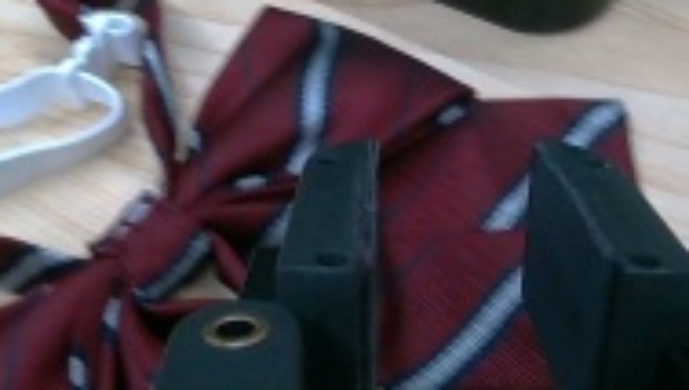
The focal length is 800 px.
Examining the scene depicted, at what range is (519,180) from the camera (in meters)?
0.148

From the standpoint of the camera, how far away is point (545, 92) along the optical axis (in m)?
0.167

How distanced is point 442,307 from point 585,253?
0.188ft

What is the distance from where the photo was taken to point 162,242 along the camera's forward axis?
139 mm

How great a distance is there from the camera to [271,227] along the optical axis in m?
0.141

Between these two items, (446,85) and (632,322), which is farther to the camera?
(446,85)

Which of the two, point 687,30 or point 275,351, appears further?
point 687,30

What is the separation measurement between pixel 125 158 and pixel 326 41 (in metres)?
0.049

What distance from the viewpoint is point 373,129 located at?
14.9 centimetres

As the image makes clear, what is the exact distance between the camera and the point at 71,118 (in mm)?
178

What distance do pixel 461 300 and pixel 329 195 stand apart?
55 millimetres

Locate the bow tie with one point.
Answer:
(143, 246)

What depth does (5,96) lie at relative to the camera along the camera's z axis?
0.176 metres

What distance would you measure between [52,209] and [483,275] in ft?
0.290

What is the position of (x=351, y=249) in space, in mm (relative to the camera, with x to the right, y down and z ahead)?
(1, 5, 77)

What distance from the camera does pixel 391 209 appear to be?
14.9 centimetres

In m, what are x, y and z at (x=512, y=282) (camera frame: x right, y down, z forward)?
(0.029, 0.015, 0.136)
